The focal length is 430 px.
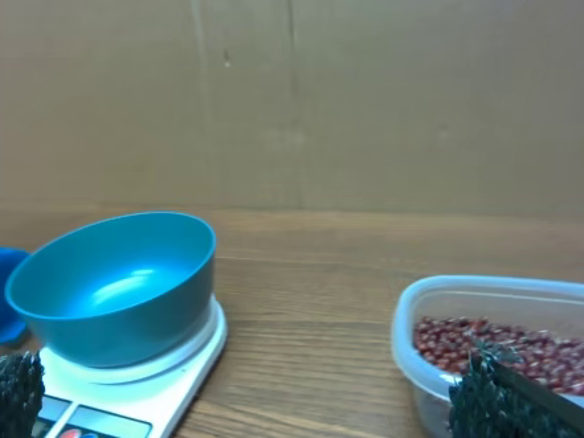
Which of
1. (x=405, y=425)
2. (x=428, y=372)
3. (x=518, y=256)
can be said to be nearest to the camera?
(x=428, y=372)

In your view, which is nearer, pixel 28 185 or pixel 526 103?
pixel 526 103

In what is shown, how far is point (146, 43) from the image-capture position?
618mm

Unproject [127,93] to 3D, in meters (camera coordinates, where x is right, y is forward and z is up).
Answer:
(-0.260, 0.658, 0.199)

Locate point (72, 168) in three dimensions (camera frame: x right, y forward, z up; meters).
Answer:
(-0.400, 0.747, 0.092)

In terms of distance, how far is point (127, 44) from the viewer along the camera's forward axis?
62.6 centimetres

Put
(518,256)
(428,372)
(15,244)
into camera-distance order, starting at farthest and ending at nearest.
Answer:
(15,244), (518,256), (428,372)

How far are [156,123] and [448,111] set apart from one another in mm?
425

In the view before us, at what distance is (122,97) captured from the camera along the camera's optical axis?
0.664 m

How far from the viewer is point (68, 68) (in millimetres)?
667

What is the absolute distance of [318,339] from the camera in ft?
1.273

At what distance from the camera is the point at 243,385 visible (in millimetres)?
342

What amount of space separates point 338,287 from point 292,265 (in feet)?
0.238

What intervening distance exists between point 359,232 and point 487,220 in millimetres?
168

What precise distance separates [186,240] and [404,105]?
0.338 meters

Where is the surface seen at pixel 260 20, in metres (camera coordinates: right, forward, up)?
(-0.043, 0.569, 0.264)

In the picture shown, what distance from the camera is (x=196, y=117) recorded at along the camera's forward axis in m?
0.646

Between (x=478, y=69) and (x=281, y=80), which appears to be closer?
(x=478, y=69)

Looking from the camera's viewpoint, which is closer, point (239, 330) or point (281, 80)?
point (239, 330)

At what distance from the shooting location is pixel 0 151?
2.547ft

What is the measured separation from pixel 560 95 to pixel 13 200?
0.922 meters

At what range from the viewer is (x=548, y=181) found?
0.561 metres

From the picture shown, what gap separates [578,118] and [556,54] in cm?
7.8
